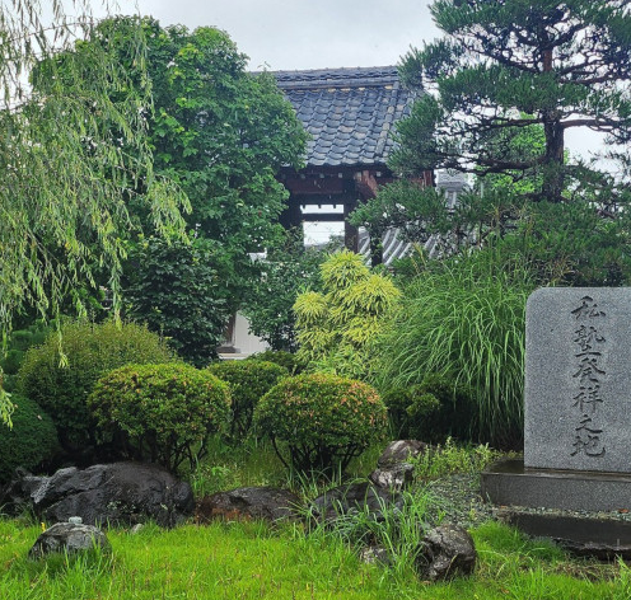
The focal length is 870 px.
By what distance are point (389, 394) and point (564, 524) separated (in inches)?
96.5

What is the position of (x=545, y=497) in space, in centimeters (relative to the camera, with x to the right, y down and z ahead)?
(174, 150, 661)

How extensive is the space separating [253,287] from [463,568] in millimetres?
8368

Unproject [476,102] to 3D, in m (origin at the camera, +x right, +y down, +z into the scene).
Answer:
(2.04, -2.51, 11.24)

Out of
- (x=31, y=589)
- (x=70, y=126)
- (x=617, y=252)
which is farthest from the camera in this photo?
(x=617, y=252)

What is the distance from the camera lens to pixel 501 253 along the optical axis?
32.8 feet

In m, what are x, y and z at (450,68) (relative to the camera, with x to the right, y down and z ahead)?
(1.81, -3.10, 11.80)

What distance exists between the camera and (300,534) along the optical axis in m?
5.36

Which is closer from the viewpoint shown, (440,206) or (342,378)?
(342,378)

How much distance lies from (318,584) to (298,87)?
1436 centimetres

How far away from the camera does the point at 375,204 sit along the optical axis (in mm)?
11402

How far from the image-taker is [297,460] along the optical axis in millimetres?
7309

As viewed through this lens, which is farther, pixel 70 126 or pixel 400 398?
pixel 400 398

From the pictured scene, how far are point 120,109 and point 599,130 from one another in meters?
7.30

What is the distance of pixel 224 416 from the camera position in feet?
23.3

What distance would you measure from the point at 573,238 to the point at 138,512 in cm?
615

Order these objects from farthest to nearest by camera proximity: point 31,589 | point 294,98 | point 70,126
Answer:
point 294,98 > point 70,126 > point 31,589

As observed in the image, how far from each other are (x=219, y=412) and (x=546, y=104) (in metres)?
5.89

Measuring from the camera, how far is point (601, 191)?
11.0m

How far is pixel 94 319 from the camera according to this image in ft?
34.6

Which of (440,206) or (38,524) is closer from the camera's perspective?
(38,524)

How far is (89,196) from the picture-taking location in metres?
5.16

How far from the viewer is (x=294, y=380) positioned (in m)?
7.21
